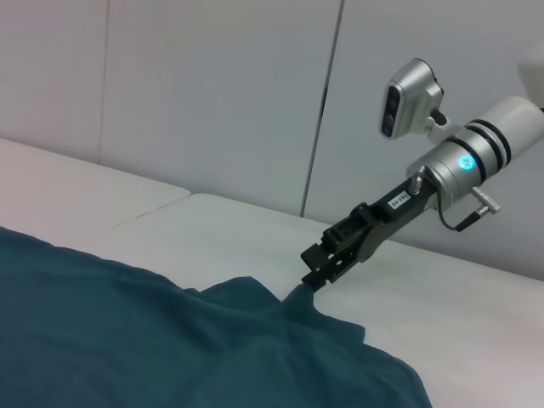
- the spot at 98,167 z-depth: 92 centimeters
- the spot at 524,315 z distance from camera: 62 centimeters
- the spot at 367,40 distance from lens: 76 centimeters
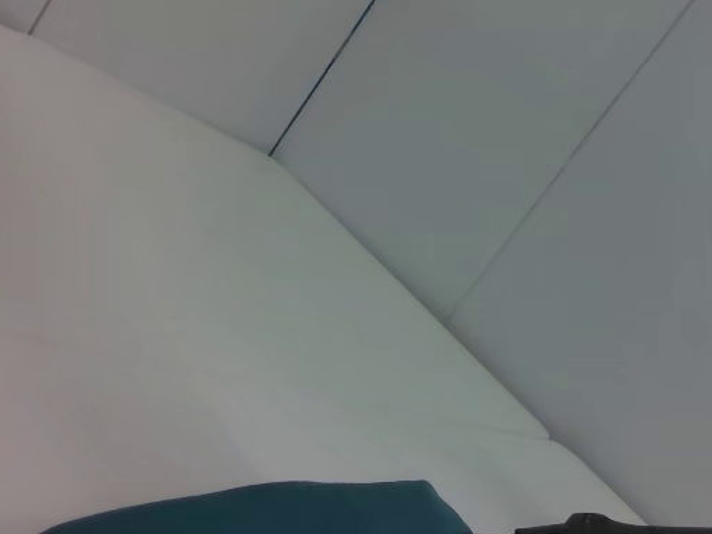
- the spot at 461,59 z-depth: 109 centimeters
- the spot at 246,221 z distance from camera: 85 centimeters
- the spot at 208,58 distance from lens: 109 centimeters
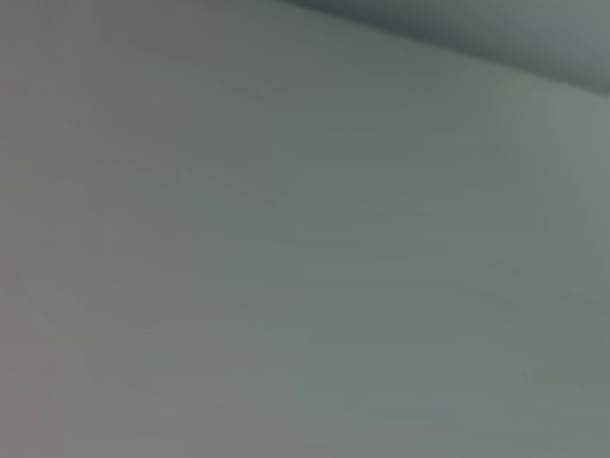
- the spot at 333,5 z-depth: 87 centimeters
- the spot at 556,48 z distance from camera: 92 centimeters
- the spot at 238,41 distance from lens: 77 centimeters
